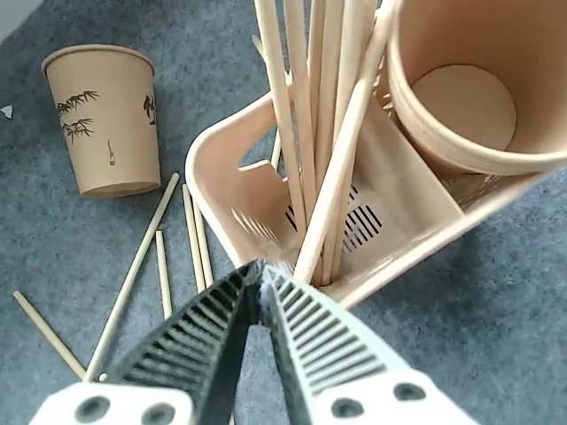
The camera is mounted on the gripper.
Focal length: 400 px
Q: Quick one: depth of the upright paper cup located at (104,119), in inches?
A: 10.3
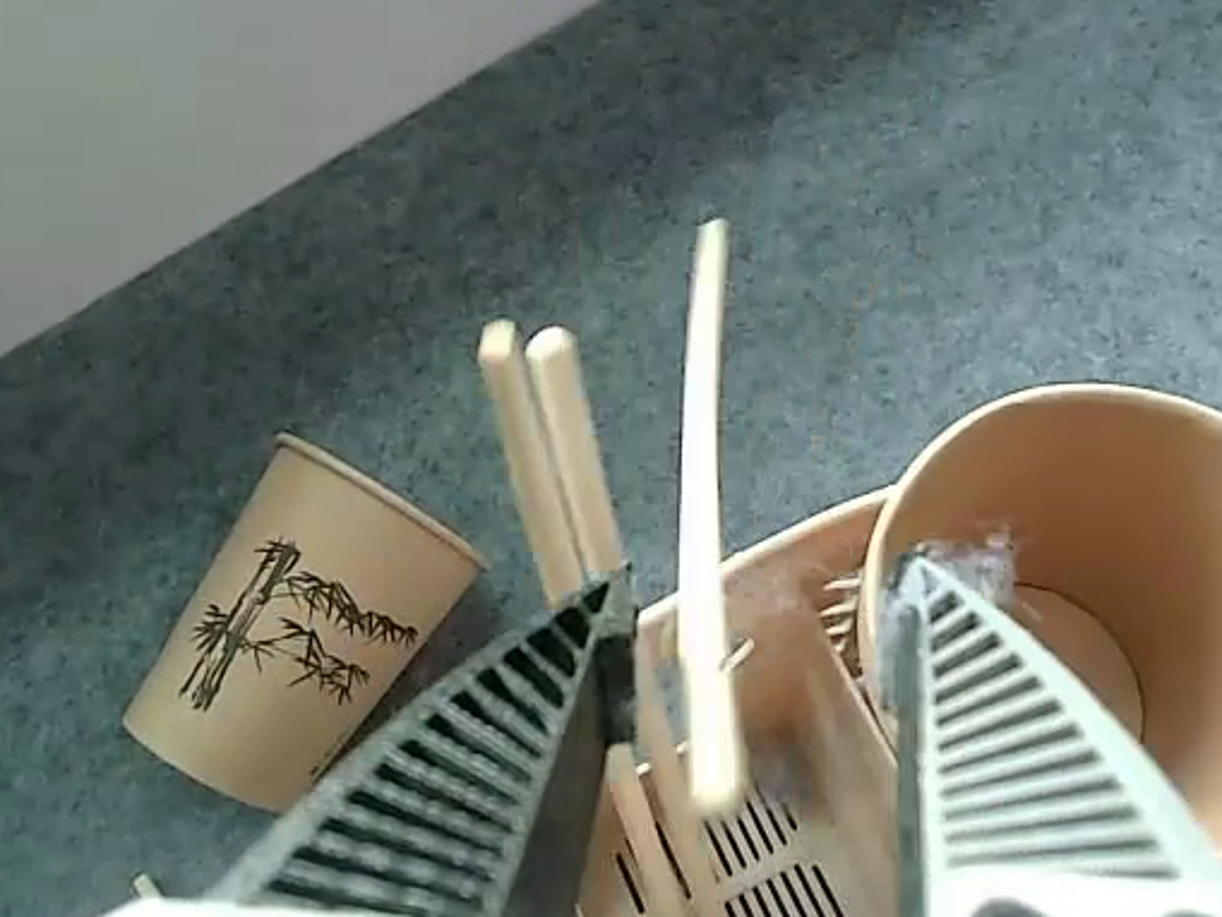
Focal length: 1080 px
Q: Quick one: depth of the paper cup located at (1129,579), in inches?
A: 8.5
